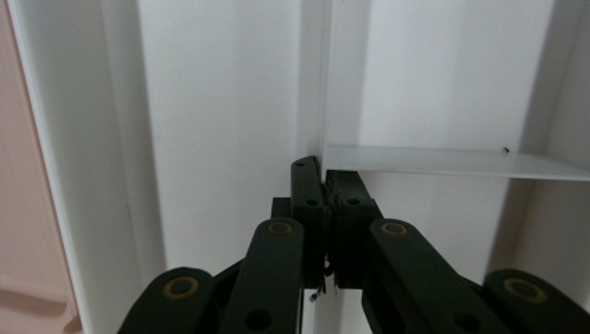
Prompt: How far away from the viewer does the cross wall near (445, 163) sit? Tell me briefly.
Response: The depth of the cross wall near (445, 163) is 9.3 centimeters.

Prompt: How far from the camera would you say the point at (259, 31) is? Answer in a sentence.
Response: Relative to the camera, the point at (259, 31) sits at a depth of 9.5 centimeters.

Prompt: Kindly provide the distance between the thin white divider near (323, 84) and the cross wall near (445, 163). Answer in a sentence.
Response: Taking depth into account, the thin white divider near (323, 84) and the cross wall near (445, 163) are 4.5 centimeters apart.

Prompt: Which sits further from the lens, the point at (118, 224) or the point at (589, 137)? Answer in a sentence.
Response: For the point at (589, 137) versus the point at (118, 224), the deeper object is the point at (118, 224).

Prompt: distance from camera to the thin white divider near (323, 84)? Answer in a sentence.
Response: Along the camera's viewing axis, the thin white divider near (323, 84) is 9.6 centimeters out.

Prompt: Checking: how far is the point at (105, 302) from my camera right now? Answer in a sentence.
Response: The camera sees the point at (105, 302) at a depth of 10.8 centimeters.

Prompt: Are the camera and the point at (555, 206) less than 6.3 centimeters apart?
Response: No.

